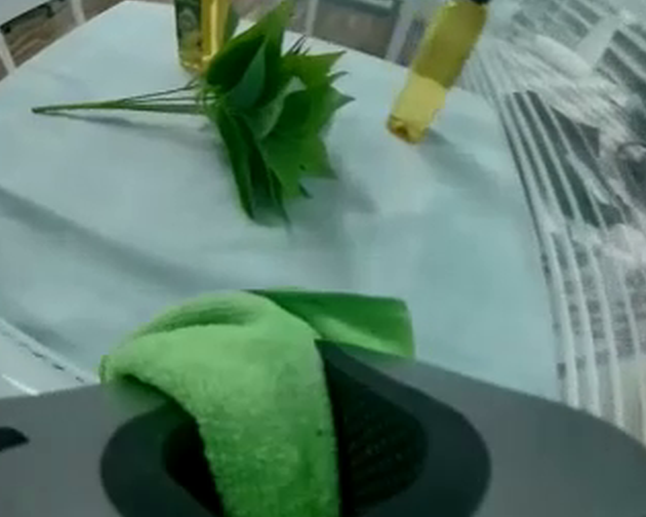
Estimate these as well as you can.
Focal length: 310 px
the surface at (567, 275) camera depth: 241 mm
the surface at (480, 134) camera depth: 343 mm
the surface at (93, 70) camera depth: 249 mm
the surface at (37, 275) camera depth: 161 mm
the surface at (62, 113) camera depth: 215 mm
the surface at (353, 156) camera depth: 272 mm
camera-to-surface at (394, 239) distance: 240 mm
distance from the surface at (567, 275) to the surface at (37, 275): 407 mm
